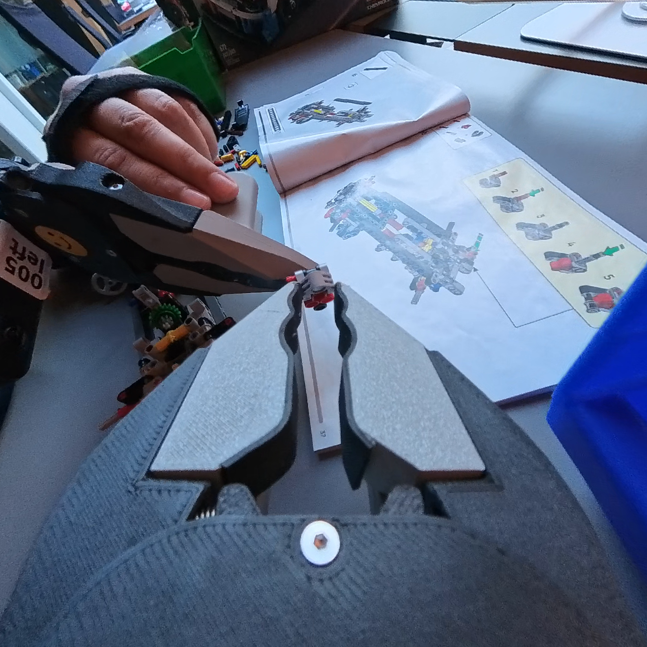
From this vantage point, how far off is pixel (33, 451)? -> 242 mm.
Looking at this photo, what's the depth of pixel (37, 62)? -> 4179 mm.
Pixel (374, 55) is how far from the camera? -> 471 mm.
